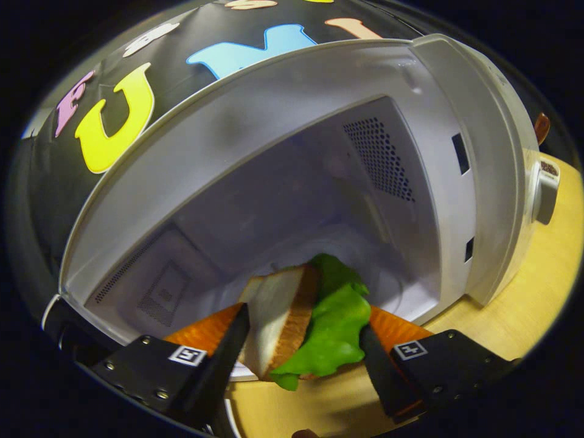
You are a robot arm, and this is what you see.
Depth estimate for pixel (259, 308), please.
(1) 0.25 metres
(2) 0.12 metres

(2)

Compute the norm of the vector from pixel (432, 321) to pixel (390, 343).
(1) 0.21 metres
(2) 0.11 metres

(2)

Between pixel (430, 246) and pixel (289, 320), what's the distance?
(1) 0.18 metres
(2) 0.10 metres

(2)

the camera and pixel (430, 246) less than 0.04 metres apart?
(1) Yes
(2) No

(2)

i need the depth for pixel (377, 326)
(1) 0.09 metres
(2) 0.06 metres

(1)

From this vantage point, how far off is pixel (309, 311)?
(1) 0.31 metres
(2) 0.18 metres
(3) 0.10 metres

(3)

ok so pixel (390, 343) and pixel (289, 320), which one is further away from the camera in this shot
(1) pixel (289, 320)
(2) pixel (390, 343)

(1)

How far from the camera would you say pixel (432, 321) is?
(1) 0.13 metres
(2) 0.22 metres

(1)

